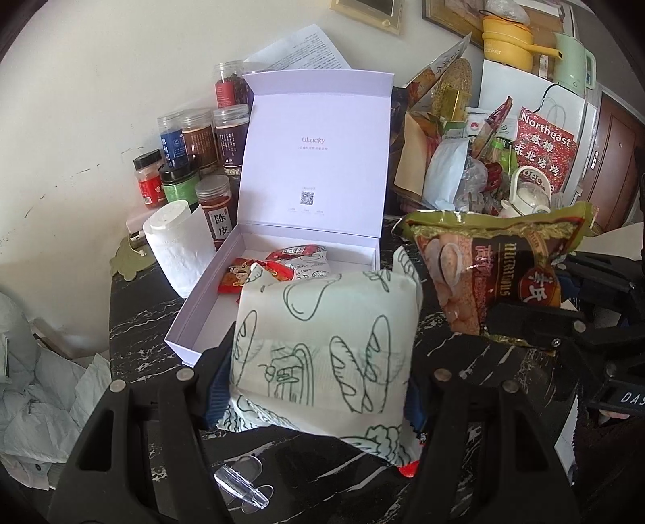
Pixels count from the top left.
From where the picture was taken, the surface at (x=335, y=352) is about 7.2 cm away.
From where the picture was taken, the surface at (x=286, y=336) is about 8.1 cm away.
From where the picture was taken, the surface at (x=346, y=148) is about 33.9 cm away.
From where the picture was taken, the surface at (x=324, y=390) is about 6.8 cm away.
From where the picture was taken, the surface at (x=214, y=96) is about 40.1 cm away.
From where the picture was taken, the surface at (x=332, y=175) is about 34.8 cm away.
